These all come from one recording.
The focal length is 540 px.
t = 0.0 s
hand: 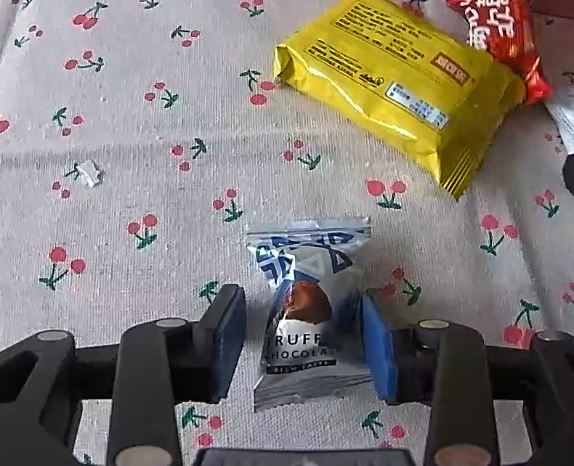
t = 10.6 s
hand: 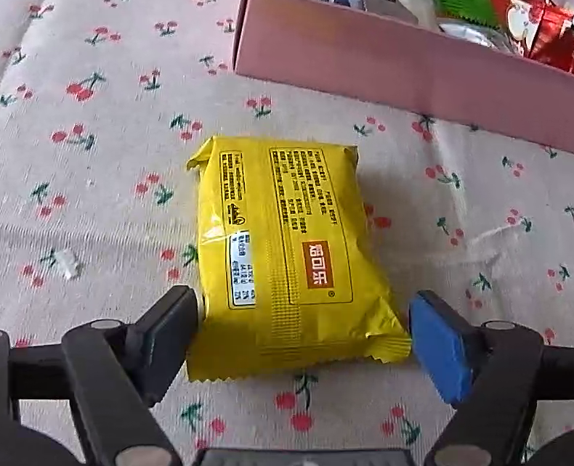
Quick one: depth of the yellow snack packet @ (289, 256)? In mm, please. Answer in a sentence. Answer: In camera coordinates, the yellow snack packet @ (289, 256) has a depth of 147 millimeters.
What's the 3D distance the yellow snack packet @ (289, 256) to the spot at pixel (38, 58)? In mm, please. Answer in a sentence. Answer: The vector from the yellow snack packet @ (289, 256) to the spot at pixel (38, 58) has a length of 154 millimeters.
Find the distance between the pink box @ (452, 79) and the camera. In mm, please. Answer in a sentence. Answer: The pink box @ (452, 79) is at a depth of 224 millimeters.
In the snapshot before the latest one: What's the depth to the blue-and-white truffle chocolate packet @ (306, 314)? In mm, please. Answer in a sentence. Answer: The distance from the camera to the blue-and-white truffle chocolate packet @ (306, 314) is 143 millimeters.
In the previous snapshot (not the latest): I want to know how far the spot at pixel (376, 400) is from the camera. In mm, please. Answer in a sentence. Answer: The distance between the camera and the spot at pixel (376, 400) comes out to 157 millimeters.
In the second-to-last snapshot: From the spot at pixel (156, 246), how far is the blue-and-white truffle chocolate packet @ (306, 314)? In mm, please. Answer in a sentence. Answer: As the crow flies, the spot at pixel (156, 246) to the blue-and-white truffle chocolate packet @ (306, 314) is 61 millimeters.
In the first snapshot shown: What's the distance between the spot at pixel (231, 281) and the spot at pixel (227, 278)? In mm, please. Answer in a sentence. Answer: The real-world distance between the spot at pixel (231, 281) and the spot at pixel (227, 278) is approximately 2 millimeters.
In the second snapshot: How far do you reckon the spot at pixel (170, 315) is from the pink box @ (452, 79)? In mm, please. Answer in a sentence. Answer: distance from the spot at pixel (170, 315) to the pink box @ (452, 79) is roughly 168 millimeters
